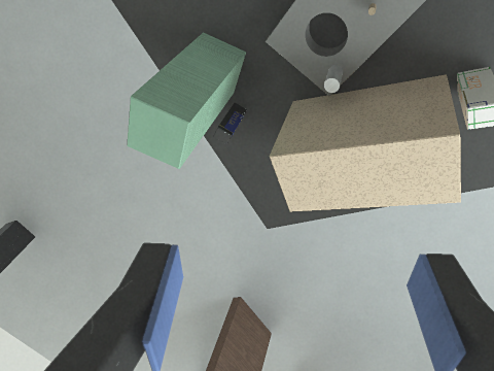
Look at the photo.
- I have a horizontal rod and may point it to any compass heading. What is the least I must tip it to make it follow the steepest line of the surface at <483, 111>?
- 1°
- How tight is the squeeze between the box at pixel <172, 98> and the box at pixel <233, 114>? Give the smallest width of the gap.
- 0.4 inches
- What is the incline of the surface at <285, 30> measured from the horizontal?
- 0°
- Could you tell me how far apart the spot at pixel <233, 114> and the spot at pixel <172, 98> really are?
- 4.8 inches
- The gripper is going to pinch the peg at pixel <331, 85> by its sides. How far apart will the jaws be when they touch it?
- 0.5 inches
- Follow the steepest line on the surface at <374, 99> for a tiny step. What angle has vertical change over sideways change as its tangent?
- 90°
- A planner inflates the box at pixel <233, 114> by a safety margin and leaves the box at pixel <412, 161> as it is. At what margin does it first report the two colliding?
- 2.2 inches
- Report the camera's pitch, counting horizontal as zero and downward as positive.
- 45°
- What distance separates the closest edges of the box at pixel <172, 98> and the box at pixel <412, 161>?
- 2.5 inches
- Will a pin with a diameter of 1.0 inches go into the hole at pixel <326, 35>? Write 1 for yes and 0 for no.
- 1
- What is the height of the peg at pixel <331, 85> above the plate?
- 1.1 inches
